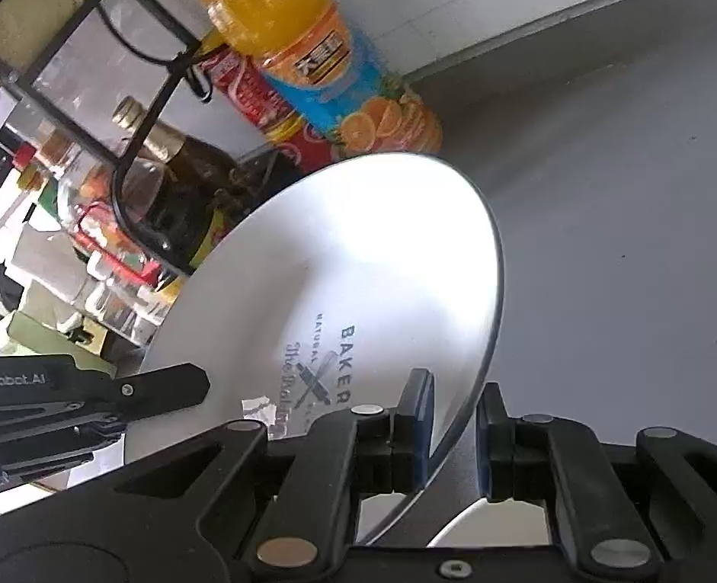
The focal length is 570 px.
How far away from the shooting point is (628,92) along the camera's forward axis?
1.204 feet

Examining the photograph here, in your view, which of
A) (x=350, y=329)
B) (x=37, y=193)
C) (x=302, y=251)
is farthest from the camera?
(x=37, y=193)

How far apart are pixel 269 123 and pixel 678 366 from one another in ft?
1.236

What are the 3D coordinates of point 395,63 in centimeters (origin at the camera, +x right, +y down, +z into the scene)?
(2.8, -20.1, 47.4)

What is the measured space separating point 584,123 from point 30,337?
2.116 feet

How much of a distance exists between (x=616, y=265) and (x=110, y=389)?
0.914 feet

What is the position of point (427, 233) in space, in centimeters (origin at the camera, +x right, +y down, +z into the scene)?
(2.1, -1.8, 17.7)

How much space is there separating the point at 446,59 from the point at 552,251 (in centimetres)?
20.9

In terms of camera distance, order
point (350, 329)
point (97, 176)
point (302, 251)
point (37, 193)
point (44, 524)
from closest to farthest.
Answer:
point (44, 524) → point (350, 329) → point (302, 251) → point (97, 176) → point (37, 193)

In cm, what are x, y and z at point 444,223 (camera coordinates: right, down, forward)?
(2.6, -2.1, 17.0)

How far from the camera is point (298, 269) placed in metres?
0.216

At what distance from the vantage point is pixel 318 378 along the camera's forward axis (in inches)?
7.42

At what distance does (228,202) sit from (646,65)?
37.5 cm

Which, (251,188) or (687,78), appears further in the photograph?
(251,188)

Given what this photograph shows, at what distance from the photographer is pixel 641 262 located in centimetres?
30.2

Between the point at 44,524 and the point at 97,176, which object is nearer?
the point at 44,524

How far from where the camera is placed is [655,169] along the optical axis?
0.323 m

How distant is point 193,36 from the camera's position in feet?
1.516

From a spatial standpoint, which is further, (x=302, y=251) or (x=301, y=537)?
(x=302, y=251)

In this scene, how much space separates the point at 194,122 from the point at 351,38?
21.9 cm

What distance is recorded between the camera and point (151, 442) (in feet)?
0.674

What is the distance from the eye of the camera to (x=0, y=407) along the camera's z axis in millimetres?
175

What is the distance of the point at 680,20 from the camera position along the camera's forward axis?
1.144 feet
